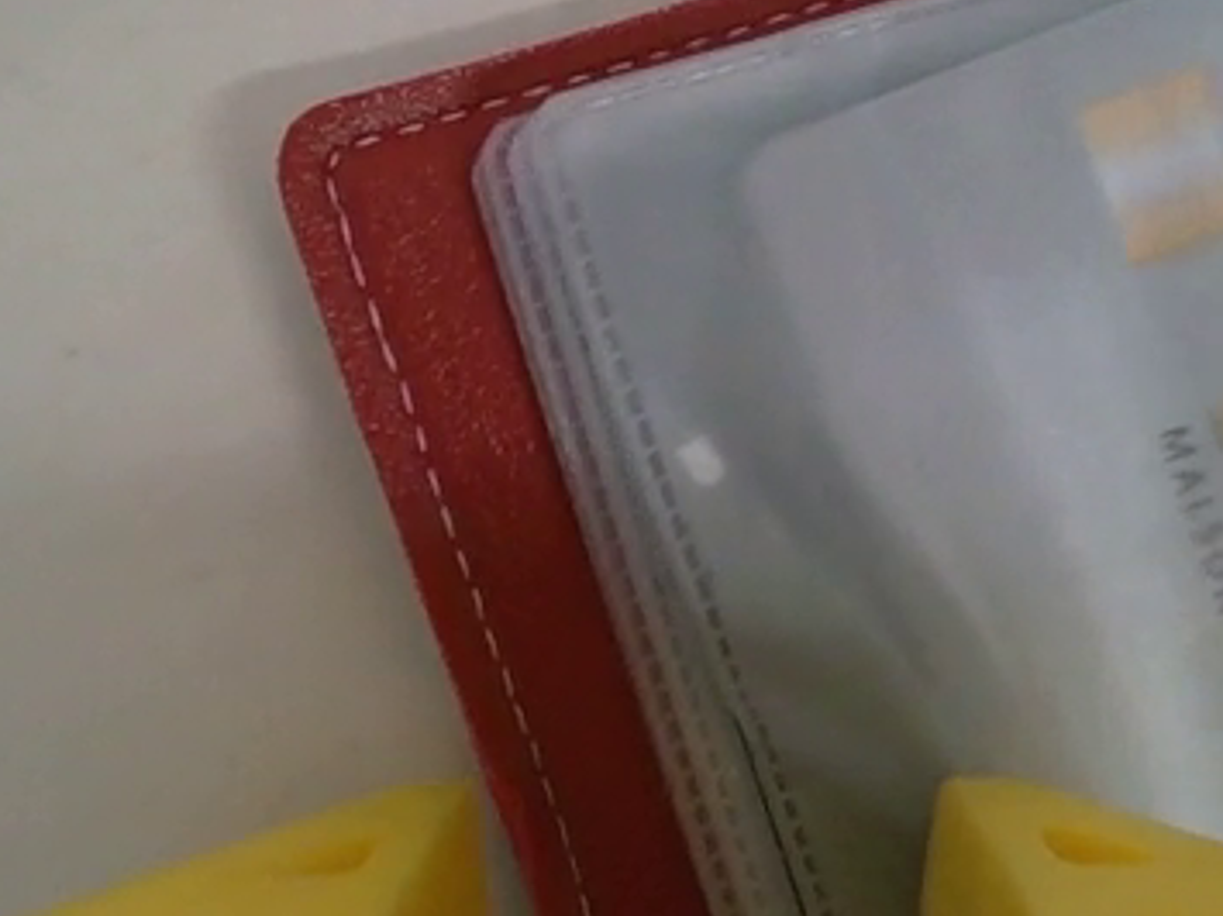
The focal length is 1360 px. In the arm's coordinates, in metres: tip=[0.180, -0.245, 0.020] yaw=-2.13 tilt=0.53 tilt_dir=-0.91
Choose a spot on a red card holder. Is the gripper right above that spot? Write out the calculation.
Red card holder: pixel (377, 170)
Where the gripper would land: (701, 833)
Gap right in the picture ≈ -0.023 m
Gap up in the picture ≈ 0.047 m
Picture right, in the arm's axes = (cos(yaw), sin(yaw)) = (cos(-2.13), sin(-2.13)) = (-0.531, -0.848)
Picture up, in the arm's axes = (-sin(yaw), cos(yaw)) = (0.848, -0.531)
Move = gap right × picture right + gap up × picture up = -0.023 × (-0.531, -0.848) + 0.047 × (0.848, -0.531) = (0.052, -0.005) m
Target = tip + move = (0.180, -0.245) + (0.052, -0.005) = (0.232, -0.250) m
Length of the move = √(0.052² + (-0.005)²) = 0.052 m
Lined up (within 0.02 m)? 0.052 ≥ 0.02, so no
